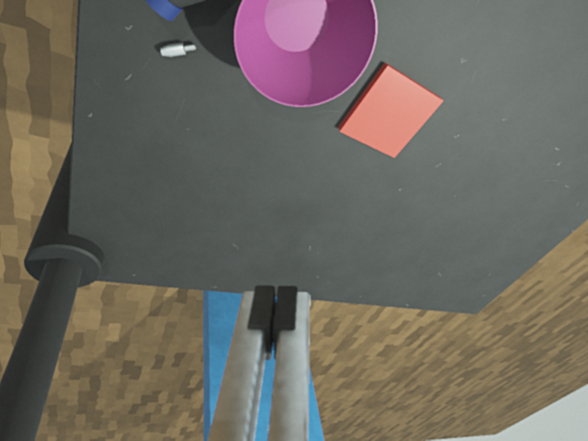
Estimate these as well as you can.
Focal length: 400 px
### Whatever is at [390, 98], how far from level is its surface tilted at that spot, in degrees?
0°

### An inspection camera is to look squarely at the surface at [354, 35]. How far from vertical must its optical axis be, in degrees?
60°

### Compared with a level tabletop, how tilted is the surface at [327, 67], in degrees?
58°

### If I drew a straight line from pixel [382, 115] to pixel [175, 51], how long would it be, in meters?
0.232 m

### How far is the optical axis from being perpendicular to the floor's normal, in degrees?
44°

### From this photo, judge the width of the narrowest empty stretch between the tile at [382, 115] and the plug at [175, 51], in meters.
0.179 m

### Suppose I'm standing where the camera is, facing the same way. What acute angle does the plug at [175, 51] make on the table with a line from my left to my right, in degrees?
6°

